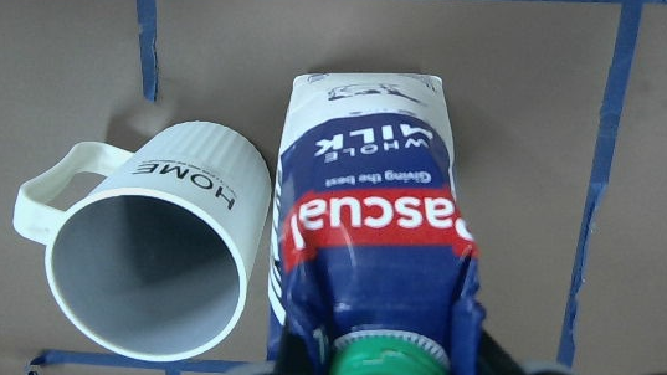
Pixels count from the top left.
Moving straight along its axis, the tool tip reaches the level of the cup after 0.141 m.
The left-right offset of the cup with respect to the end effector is 0.109 m to the left.
